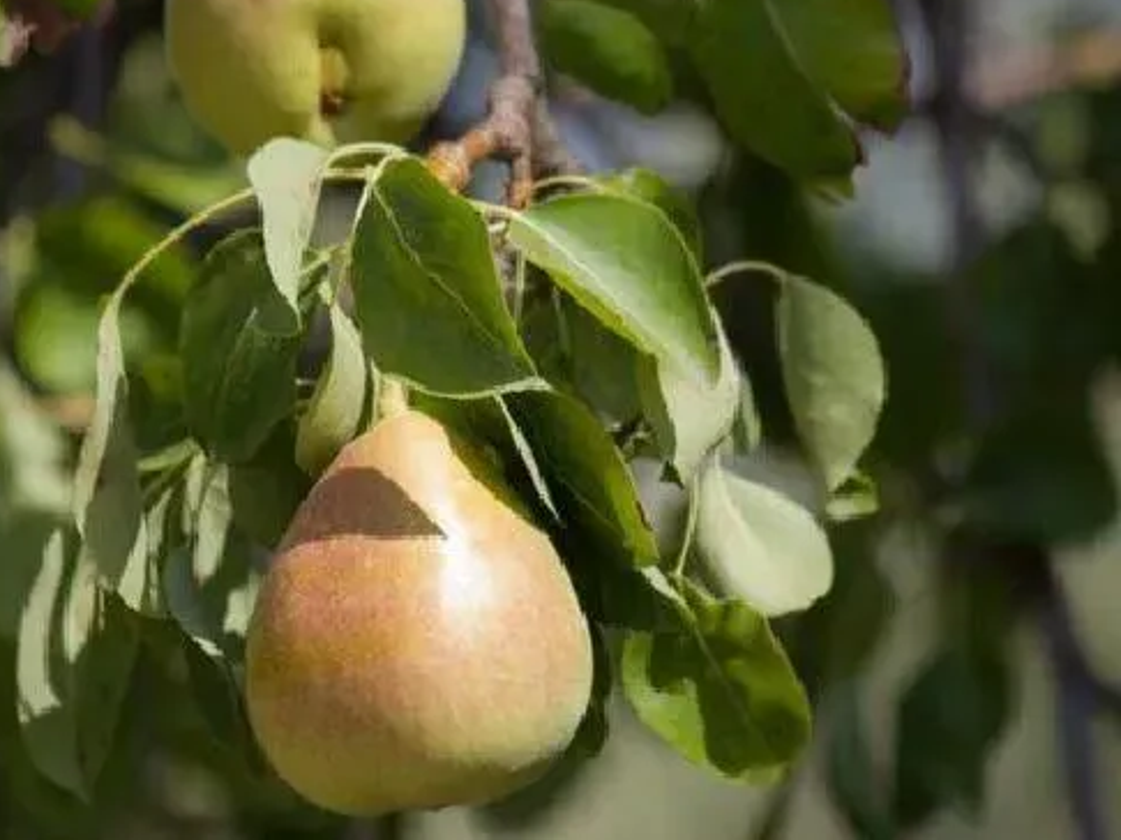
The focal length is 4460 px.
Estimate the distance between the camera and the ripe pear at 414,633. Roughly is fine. 36 in.
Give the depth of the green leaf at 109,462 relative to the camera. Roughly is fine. 39 in.
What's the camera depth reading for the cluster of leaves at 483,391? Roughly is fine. 37 in.
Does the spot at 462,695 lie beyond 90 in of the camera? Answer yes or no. No.
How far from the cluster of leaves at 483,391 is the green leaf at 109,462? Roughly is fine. 4 in.
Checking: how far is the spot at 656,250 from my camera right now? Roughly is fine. 38 in.
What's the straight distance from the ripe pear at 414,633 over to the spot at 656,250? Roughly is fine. 4 in.
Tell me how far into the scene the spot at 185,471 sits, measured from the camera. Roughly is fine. 41 in.
